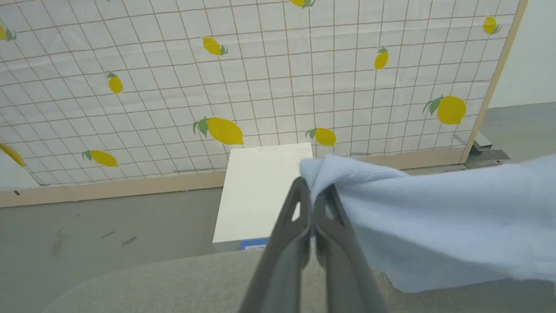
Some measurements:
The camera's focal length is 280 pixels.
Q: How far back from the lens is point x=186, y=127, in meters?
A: approximately 0.714 m
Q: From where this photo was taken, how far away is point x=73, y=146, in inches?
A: approximately 29.4 in
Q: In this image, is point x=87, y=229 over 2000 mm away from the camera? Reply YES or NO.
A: NO
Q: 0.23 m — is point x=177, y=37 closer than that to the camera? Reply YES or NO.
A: NO
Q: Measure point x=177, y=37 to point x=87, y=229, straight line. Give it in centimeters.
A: approximately 60.6 cm
